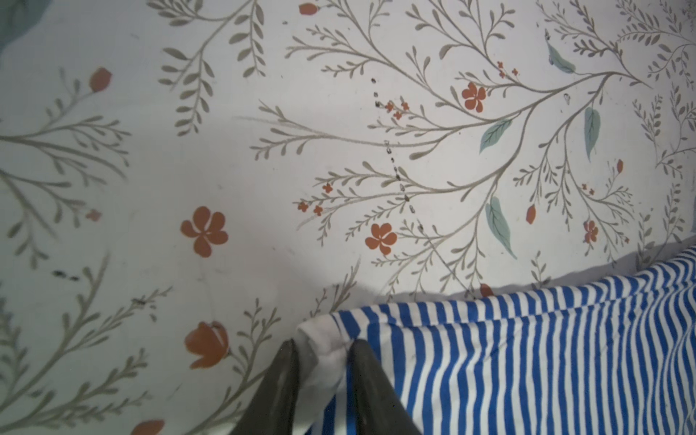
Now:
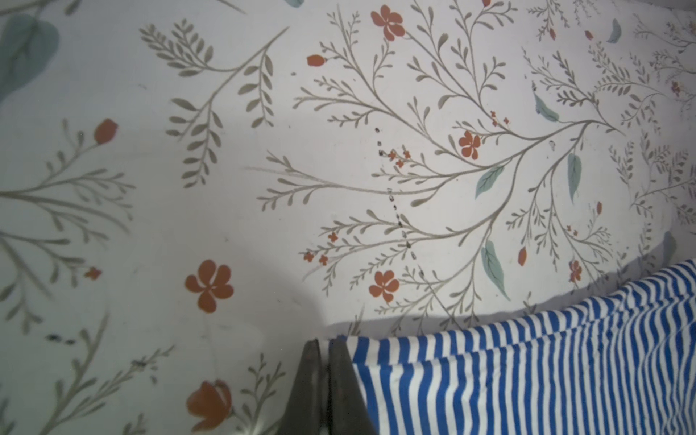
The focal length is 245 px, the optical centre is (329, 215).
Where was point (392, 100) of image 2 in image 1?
[389, 49]
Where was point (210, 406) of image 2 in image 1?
[208, 345]
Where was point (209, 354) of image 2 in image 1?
[205, 296]
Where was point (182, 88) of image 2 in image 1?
[173, 38]
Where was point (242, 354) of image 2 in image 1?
[238, 298]
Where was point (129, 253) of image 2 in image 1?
[126, 197]
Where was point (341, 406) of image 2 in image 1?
on the gripper
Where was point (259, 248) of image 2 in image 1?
[252, 196]
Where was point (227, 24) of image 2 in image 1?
out of view
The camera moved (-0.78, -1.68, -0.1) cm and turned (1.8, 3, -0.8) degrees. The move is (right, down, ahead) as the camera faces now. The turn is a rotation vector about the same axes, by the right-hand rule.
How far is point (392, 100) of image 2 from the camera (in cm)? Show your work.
In image 1: (389, 49)
Lens distortion: small, but non-square pixels can throw off triangulation
Estimated depth ≈ 12.5 cm
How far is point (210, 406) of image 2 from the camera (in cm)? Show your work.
In image 1: (208, 345)
Lens distortion: small, but non-square pixels can throw off triangulation
Estimated depth ≈ 8.8 cm
